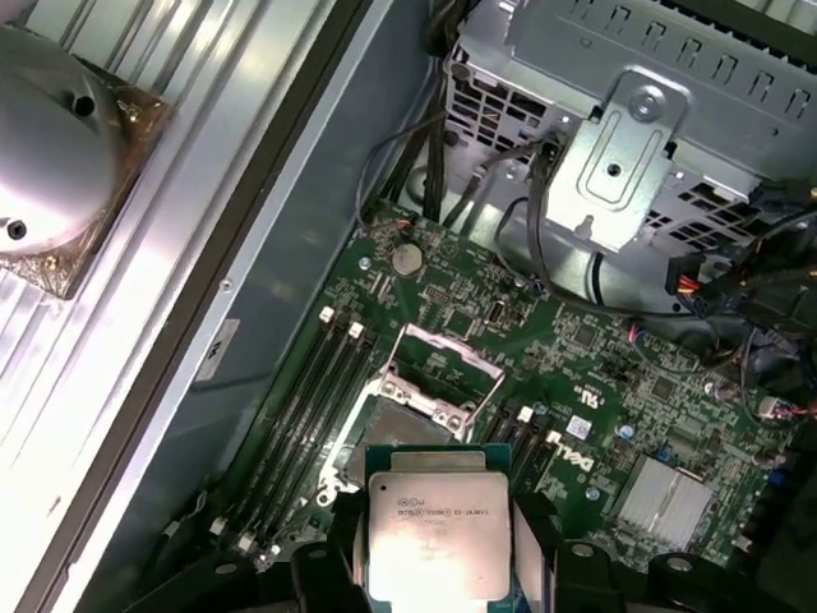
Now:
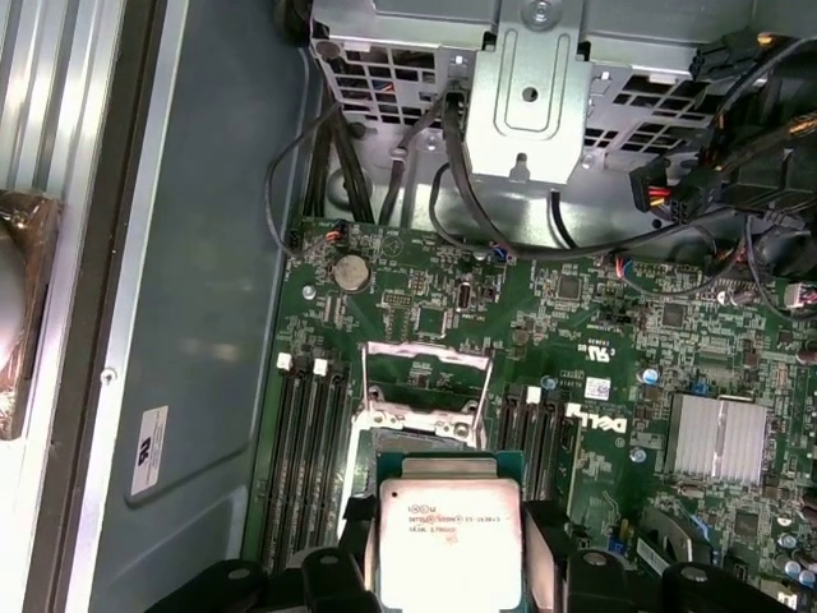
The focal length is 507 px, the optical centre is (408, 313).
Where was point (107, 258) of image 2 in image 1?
[256, 193]
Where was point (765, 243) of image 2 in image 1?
[759, 355]
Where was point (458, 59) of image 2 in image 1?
[565, 119]
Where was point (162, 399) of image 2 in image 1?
[239, 313]
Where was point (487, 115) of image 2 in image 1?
[573, 174]
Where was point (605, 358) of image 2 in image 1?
[594, 404]
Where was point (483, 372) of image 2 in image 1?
[492, 380]
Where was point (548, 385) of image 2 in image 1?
[539, 410]
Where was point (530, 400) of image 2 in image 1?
[521, 417]
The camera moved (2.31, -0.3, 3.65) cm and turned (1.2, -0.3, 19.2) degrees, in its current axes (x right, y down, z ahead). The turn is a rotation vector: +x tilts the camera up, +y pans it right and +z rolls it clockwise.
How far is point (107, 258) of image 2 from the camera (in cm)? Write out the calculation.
Same point in image 1: (256, 193)
Lens distortion: small
Corrected for the turn = (256, 193) rotated by (-1.2, 0.3, -19.2) degrees = (230, 260)
Parallax in x = 230 - 107 = 123 px
Pixels from centre = 230 - 408 = -178 px
Depth = (focal length * move right - pixels from centre * move ahead) / parallax = (507 * 2.31 - (-178) * 3.65) / 123 = (1171.17 - (-649.7)) / 123 = 1820.87 / 123 = 14.8 cm
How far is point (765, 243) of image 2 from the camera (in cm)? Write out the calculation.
Same point in image 1: (759, 355)
Lens distortion: small
Corrected for the turn = (759, 355) rotated by (-1.2, 0.3, -19.2) degrees = (759, 247)
Parallax in x = 759 - 765 = -6 px, too small to triangulate
Estimated depth: about 26.7 cm
